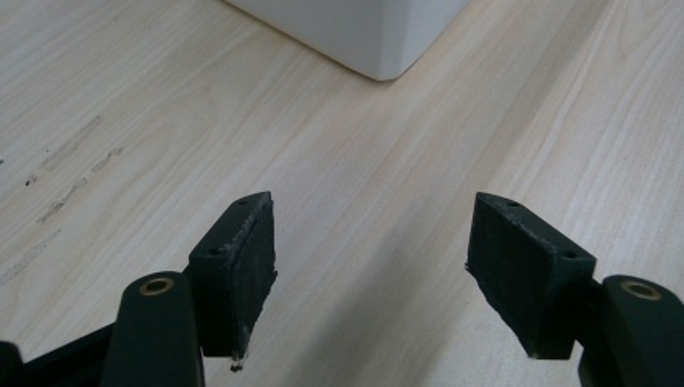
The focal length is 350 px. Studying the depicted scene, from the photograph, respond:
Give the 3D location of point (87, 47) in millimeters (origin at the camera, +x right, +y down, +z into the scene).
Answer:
(-159, -92, 217)

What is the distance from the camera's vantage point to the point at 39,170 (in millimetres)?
184

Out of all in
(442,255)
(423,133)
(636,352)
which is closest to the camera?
(636,352)

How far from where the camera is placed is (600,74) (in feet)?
0.62

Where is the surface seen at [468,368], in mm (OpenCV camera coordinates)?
(50, 69, 139)

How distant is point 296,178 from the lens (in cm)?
17.4

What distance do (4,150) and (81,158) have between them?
0.150 ft

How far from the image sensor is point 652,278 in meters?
0.15

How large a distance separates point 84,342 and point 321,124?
145 millimetres

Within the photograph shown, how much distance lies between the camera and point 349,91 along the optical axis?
0.19m

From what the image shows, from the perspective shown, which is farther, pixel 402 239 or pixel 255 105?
pixel 255 105

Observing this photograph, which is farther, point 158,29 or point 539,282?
point 158,29

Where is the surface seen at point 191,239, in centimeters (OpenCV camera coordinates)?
(-7.1, 2.1, 16.5)

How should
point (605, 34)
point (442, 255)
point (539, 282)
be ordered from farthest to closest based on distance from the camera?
1. point (605, 34)
2. point (442, 255)
3. point (539, 282)

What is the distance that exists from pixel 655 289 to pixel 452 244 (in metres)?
0.09

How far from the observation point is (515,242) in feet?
0.27

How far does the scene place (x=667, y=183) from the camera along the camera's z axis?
16.5cm

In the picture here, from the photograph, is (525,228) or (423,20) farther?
(423,20)

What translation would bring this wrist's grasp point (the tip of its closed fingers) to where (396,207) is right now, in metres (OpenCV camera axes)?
(0.016, -0.001, 0.053)

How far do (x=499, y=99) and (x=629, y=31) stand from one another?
0.310 ft

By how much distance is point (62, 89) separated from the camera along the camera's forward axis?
204 mm

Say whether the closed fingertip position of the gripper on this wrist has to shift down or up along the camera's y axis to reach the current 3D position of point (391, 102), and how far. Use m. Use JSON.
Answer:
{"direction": "up", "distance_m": 0.057}

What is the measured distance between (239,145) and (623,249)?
188 millimetres

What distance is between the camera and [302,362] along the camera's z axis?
14.2 centimetres

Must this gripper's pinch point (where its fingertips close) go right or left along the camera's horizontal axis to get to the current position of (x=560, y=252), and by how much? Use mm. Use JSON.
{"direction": "right", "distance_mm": 35}

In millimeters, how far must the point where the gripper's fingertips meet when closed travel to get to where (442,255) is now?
59
